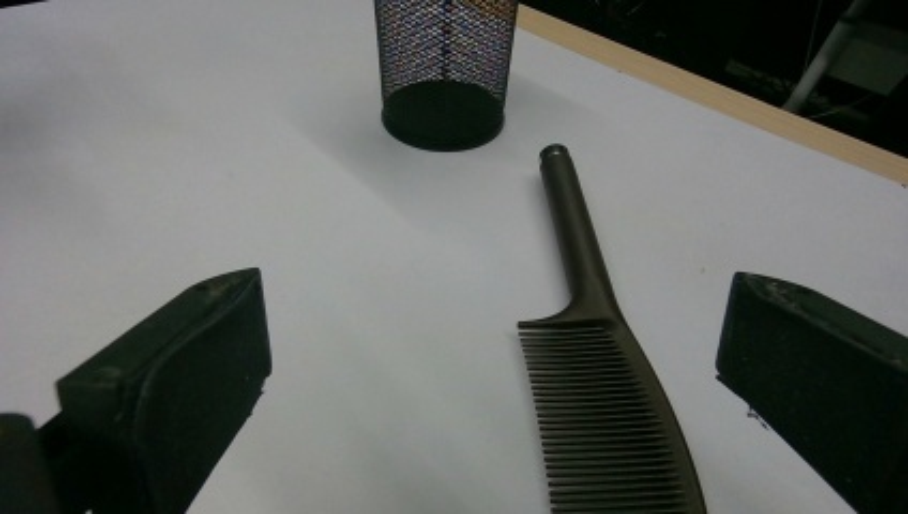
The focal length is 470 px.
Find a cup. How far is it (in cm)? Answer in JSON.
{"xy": [444, 65], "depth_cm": 25.1}
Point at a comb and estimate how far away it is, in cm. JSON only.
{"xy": [600, 410], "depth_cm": 16.8}
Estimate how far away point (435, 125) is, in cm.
27.8
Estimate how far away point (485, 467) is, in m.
0.162
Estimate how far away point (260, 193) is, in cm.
25.7
